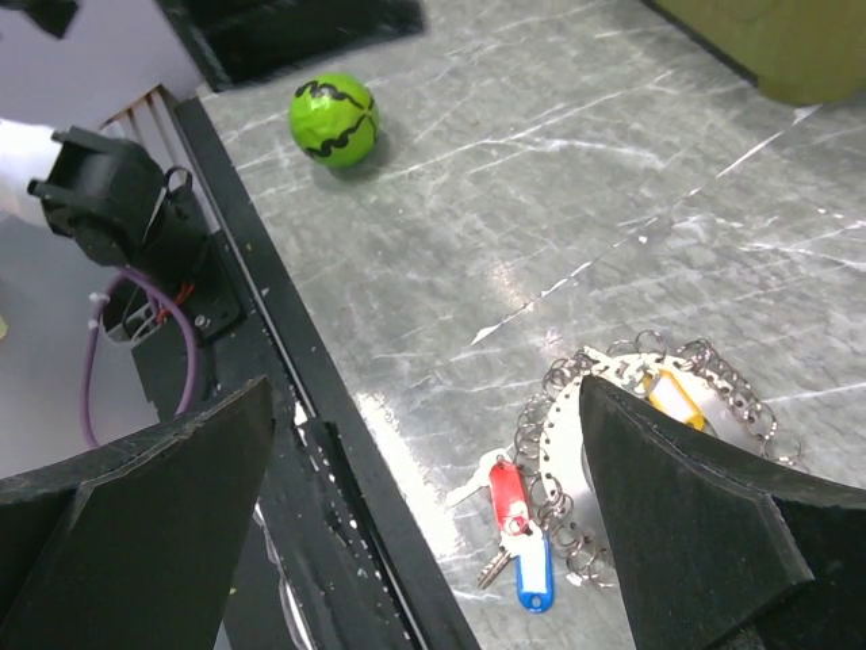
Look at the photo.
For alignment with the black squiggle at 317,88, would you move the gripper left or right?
My answer: left.
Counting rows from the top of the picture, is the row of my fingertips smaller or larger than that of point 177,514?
The row number is smaller for the fingertips.
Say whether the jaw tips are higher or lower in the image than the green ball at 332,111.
In the image, the jaw tips appear lower than the green ball at 332,111.
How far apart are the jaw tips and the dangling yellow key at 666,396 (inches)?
Looks like 10.0 inches.
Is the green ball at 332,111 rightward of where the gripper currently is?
no
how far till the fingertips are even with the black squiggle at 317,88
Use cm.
36.9 centimetres more.
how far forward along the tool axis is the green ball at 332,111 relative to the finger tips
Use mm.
Around 351 millimetres to go.
